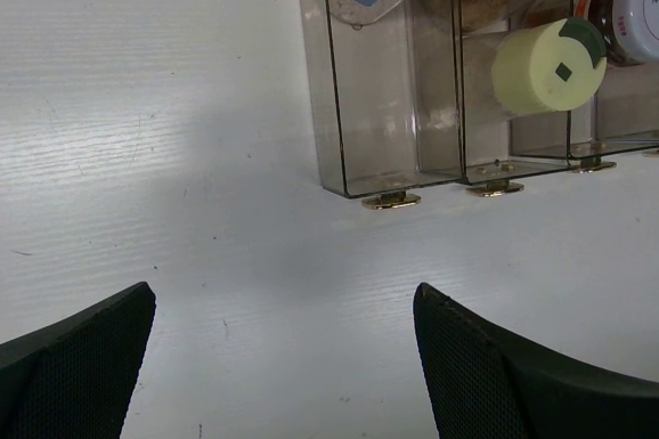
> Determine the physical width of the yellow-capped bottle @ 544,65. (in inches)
approximately 1.8 in
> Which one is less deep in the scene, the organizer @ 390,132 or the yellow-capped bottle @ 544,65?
the yellow-capped bottle
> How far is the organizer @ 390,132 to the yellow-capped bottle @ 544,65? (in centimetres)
approximately 12.0 cm
